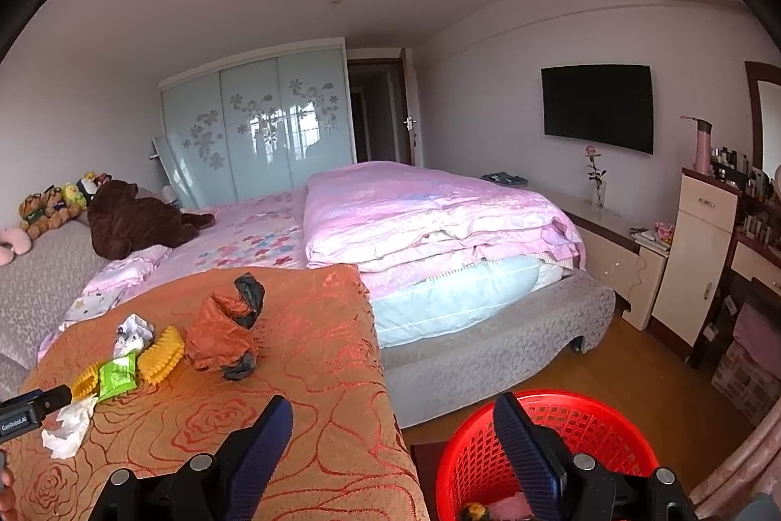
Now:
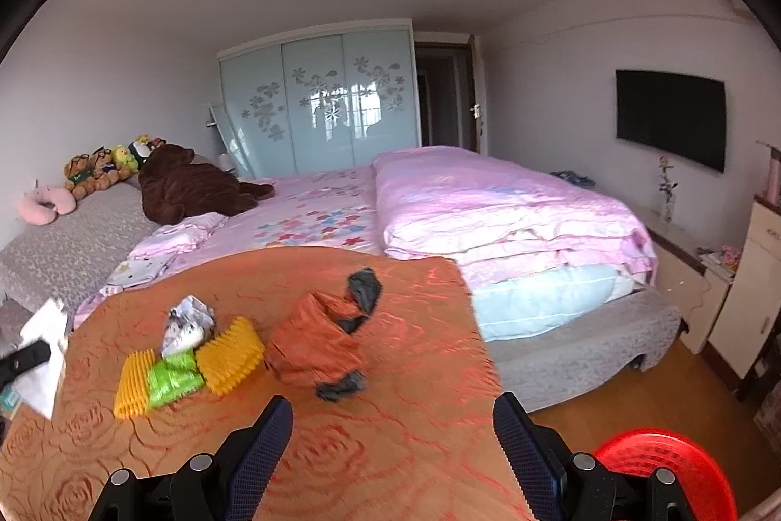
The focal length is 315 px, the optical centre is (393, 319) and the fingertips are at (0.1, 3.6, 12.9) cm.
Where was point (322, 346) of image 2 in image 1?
[222, 337]
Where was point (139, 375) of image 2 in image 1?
[92, 380]
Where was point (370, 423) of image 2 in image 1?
[262, 394]
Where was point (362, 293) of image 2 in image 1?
[248, 293]
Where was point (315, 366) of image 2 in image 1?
[219, 354]
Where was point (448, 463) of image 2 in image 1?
[318, 420]
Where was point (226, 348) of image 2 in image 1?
[159, 350]
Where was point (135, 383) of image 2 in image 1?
[92, 385]
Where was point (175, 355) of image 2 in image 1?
[120, 360]
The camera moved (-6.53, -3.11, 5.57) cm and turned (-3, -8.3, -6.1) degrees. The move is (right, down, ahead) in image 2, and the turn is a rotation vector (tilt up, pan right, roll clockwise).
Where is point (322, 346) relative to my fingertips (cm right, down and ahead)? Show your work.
Same point in image 1: (222, 337)
Lens distortion: too large to triangulate
Depth by eye ≈ 21.1 cm
Right of the camera = (x − centre x) × depth ÷ focal length = (322 − 393) × 21.1 ÷ 315 = -4.8 cm
Down from the camera = (y − centre y) × depth ÷ focal length = (346 − 319) × 21.1 ÷ 315 = 1.8 cm
Offset = (right, down, depth) − fingertips = (-4.8, 1.8, 21.1) − (0.1, 3.6, 12.9) = (-4.9, -1.8, 8.2) cm
Would the fingertips close on that exact spot? no
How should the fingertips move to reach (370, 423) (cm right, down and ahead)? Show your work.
Same point in image 1: (262, 394)
Lens distortion: too large to triangulate
Depth by eye ≈ 20.9 cm
Right of the camera ≈ -1.5 cm
Down from the camera ≈ 7.2 cm
Offset = (right, down, depth) − fingertips = (-1.5, 7.2, 20.9) − (0.1, 3.6, 12.9) = (-1.6, 3.6, 8.0) cm
Would the fingertips close on that exact spot? no
